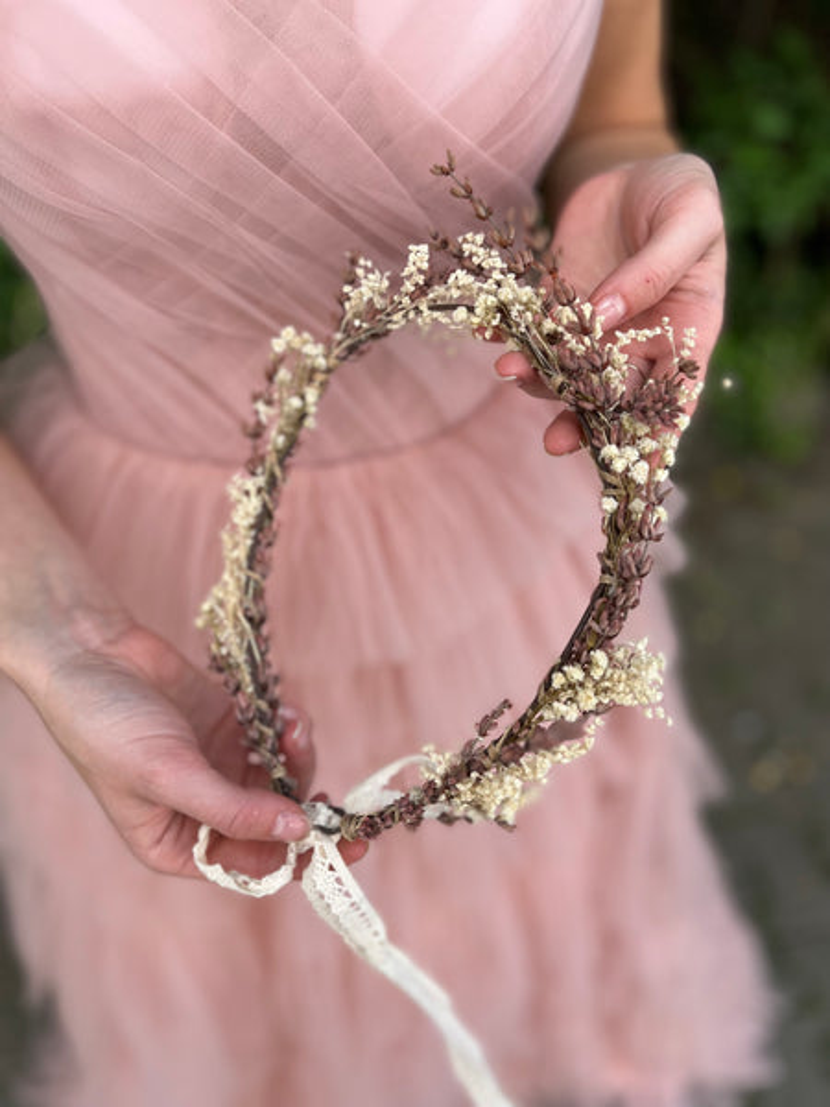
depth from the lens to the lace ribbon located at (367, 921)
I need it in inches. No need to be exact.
It's about 23 in away.

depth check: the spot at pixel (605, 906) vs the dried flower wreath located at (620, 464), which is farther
That would be the spot at pixel (605, 906).

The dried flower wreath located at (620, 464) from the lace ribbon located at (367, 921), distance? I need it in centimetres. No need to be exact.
They're about 20 cm apart.

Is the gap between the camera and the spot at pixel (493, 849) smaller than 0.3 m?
No

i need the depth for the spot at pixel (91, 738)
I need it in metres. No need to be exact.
0.57 m from the camera.

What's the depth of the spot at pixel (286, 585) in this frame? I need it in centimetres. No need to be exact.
Looks like 69 cm.

